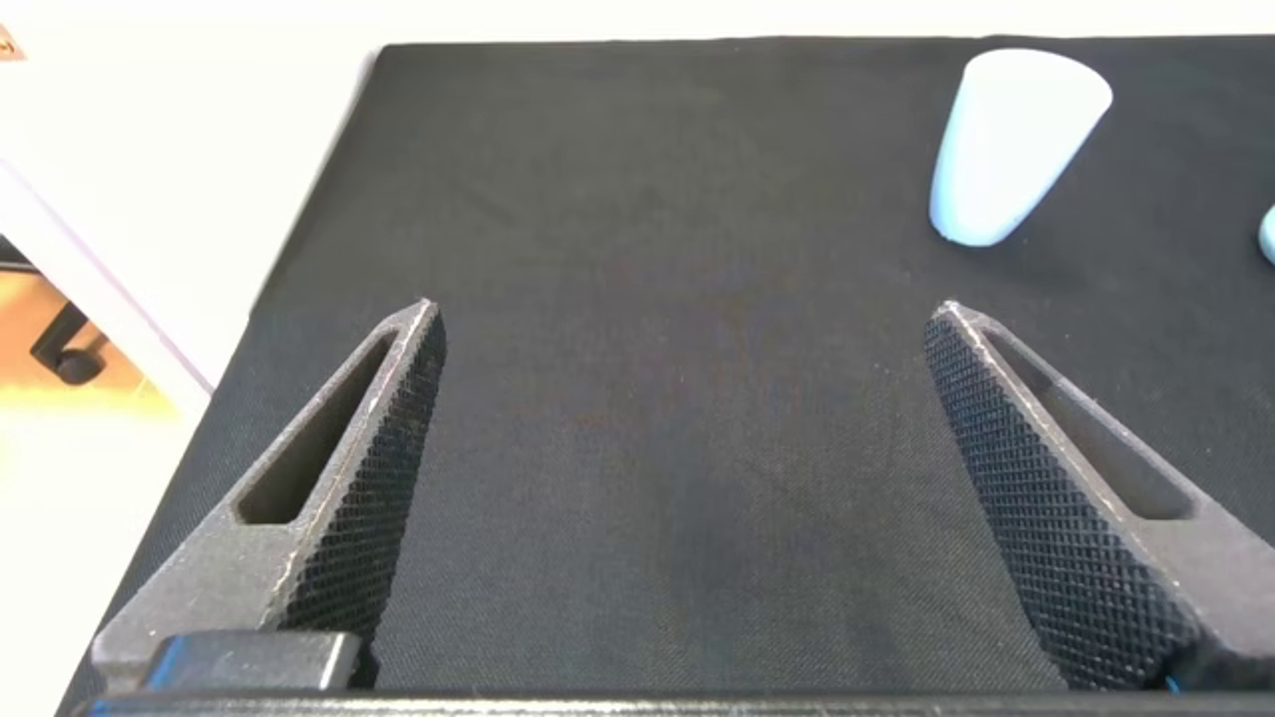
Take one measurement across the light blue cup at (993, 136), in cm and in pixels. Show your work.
Physical span ≈ 7.2 cm
Opposite edges: (953, 109), (1055, 179)
Apparent span = √((1055 − 953)² + (179 − 109)²) = 124 px
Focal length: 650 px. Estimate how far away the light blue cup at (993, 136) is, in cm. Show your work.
Distance from the camera = focal length × physical span / apparent span = 650 × 7.2 / 124 = 37.7 cm
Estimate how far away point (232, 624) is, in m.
0.066
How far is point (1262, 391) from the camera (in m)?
0.353
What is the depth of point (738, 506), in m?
0.316
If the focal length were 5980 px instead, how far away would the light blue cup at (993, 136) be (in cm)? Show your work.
Distance from the camera = focal length × physical span / apparent span = 5980 × 7.2 / 124 = 347.2 cm
